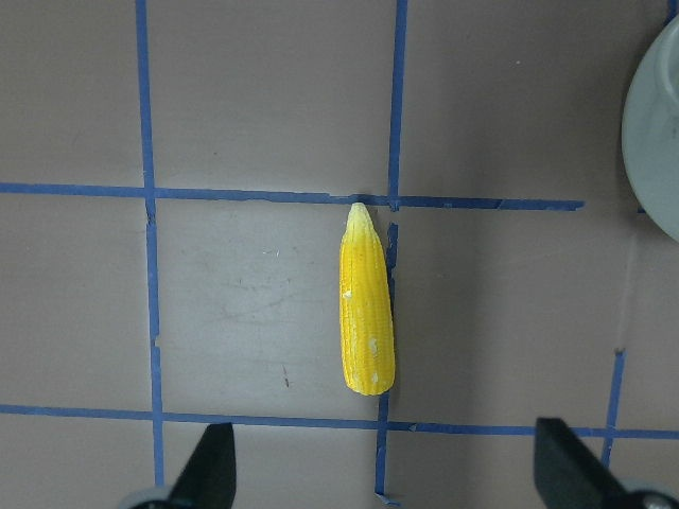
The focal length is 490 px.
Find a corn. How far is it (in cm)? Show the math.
Location: (366, 329)
Opposite edges: (359, 203), (370, 394)
Apparent size = sqrt((370 - 359)^2 + (394 - 203)^2) = 191 px
Physical size ≈ 18.1 cm
Distance from the camera = focal length * physical size / apparent size = 490 * 18.1 / 191 = 46.4 cm
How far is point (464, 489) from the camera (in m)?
0.535
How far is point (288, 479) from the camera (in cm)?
53.7
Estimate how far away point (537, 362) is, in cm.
50.6
